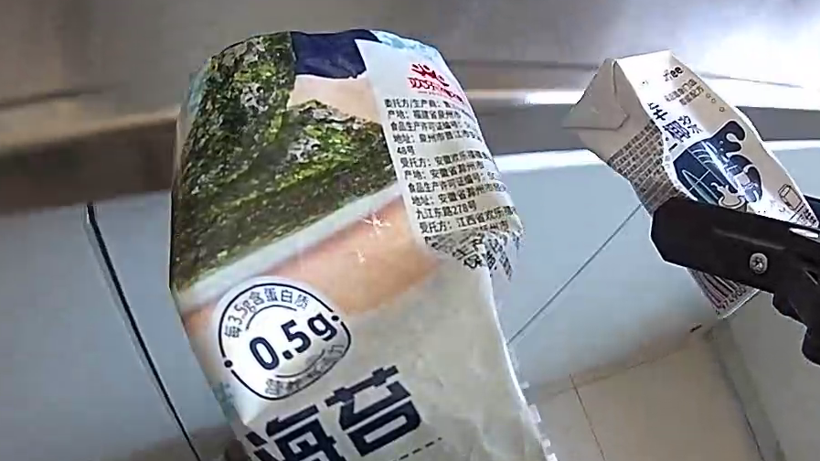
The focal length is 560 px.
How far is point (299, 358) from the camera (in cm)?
6.7
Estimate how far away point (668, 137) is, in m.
0.150
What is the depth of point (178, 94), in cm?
17.5
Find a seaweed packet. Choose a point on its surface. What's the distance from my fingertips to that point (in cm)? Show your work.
Where the fingertips would meet: at (393, 385), depth ≈ 13.1 cm
Seaweed packet: at (340, 291), depth ≈ 6.9 cm
Forward = object depth - fingertip depth = 6.9 - 13.1 = -6.2 cm
Right of the fingertips ≈ -0.6 cm
Down from the fingertips ≈ -2.8 cm
Straight-line distance = √(forward² + right² + down²) = √((-6.2)² + (-0.6)² + (-2.8)²) = 6.8 cm
